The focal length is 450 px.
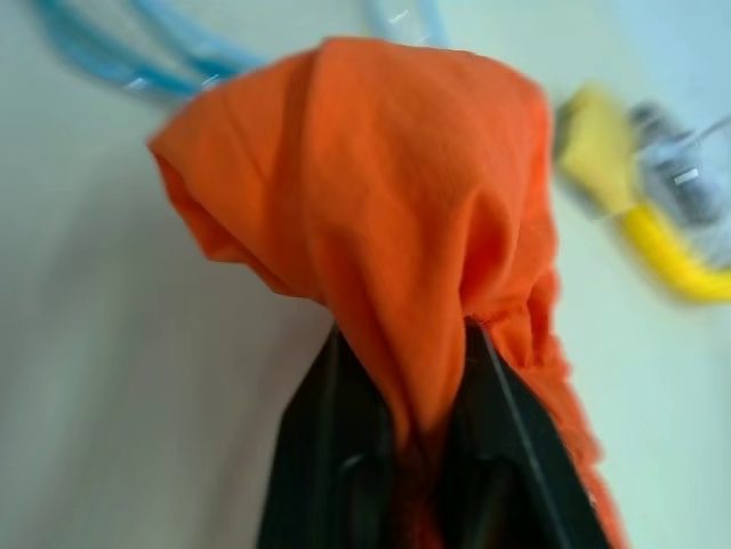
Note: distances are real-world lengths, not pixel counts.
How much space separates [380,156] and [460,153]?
0.038 ft

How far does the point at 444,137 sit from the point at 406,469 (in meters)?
0.048

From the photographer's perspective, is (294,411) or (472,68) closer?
(294,411)

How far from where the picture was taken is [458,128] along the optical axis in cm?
6.9

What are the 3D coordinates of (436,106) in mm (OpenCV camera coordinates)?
(12, -26, 71)

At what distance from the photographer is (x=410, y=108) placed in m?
0.071

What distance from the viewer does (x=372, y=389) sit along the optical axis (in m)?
0.060

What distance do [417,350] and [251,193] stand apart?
0.034 meters

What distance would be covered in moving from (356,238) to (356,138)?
0.016m

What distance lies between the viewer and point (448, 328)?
0.061 meters

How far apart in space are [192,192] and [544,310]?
90 millimetres

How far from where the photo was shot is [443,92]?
0.074 m

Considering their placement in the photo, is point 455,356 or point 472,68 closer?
point 455,356

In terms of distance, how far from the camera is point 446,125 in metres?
0.069

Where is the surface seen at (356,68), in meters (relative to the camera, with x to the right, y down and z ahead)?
(-0.001, -0.033, 0.074)

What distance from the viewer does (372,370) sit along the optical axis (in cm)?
6.1

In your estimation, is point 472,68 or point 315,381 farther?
point 472,68

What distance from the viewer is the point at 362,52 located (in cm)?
7.7

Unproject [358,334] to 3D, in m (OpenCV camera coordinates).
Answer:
(0.000, 0.008, 0.062)

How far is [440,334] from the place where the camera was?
0.060 meters

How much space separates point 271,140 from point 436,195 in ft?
0.089
